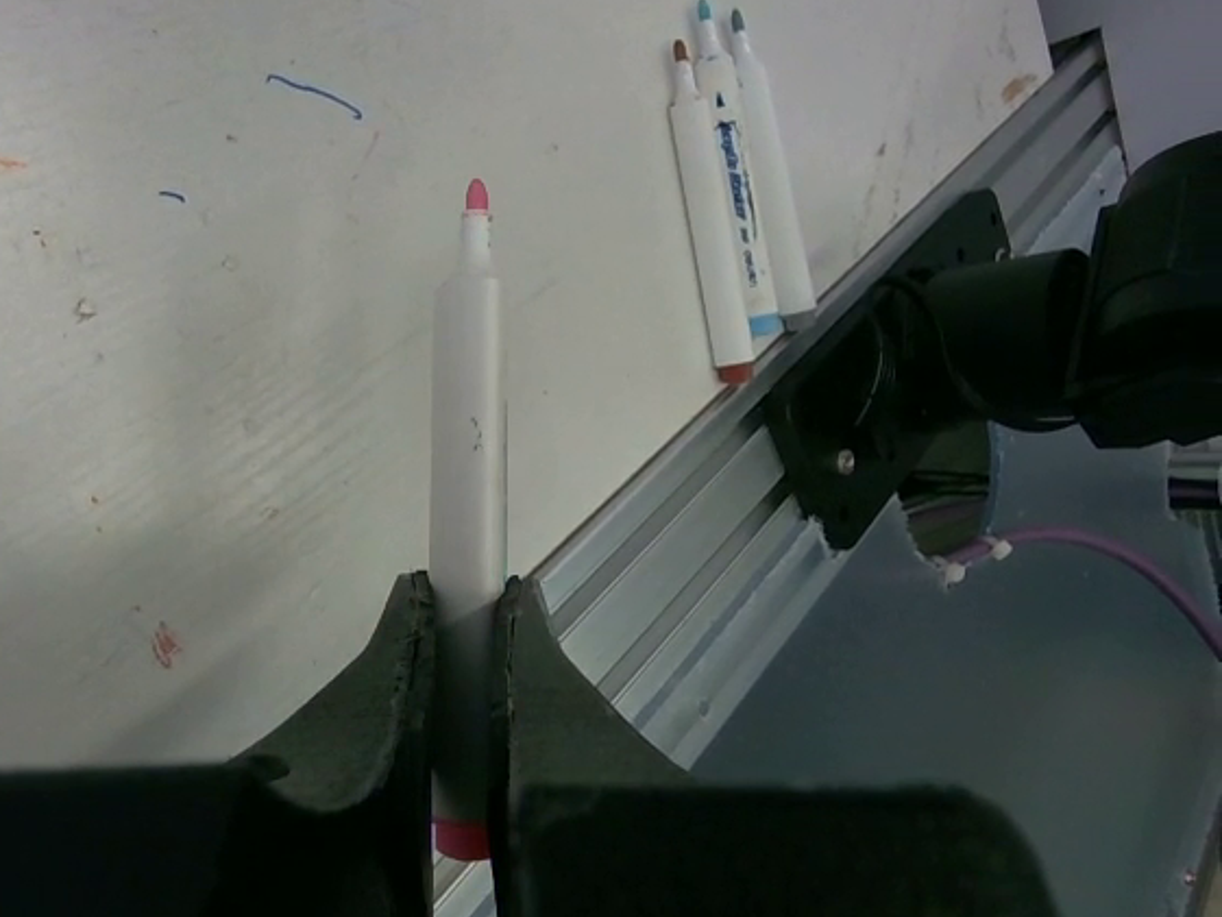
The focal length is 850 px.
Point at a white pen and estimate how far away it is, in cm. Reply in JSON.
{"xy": [774, 190], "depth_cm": 29.6}
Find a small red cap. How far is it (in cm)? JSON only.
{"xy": [460, 839], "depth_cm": 12.1}
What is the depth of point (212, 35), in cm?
18.6
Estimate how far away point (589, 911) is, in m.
0.032
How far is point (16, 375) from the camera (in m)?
0.163
